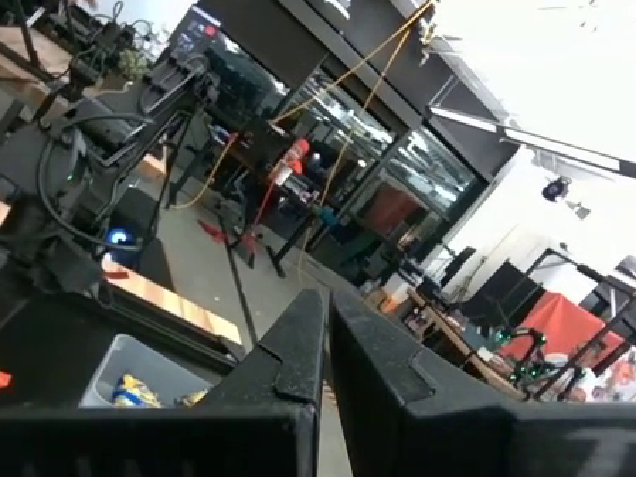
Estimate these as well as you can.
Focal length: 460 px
> I want to know how far pixel (x=125, y=397) is from pixel (x=333, y=119). Report lengths in feet. No need to be exact. Return JSON.
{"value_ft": 14}
> I want to know how far pixel (x=241, y=176) is from pixel (x=57, y=186). Report lengths in feet. No need to be exact. Return JSON.
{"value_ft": 13}
> I want to know how far pixel (x=410, y=392) is from pixel (x=489, y=245). Report lengths in feet. No need to be exact. Return JSON.
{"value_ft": 17}
> If I'm looking through this camera, how far away is pixel (x=241, y=176) (feet)? No need to be exact. Return JSON.
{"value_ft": 14}
> Is it pixel (x=489, y=245) or pixel (x=57, y=186) that's closer to the camera? Return JSON.
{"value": "pixel (x=57, y=186)"}
> Guess how far pixel (x=485, y=227) is from the lens. Report lengths in feet. No need to be exact. Return JSON.
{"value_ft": 17}
> Say the depth of pixel (x=333, y=119). Report lengths in feet. No need to be exact. Return JSON.
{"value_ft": 15}
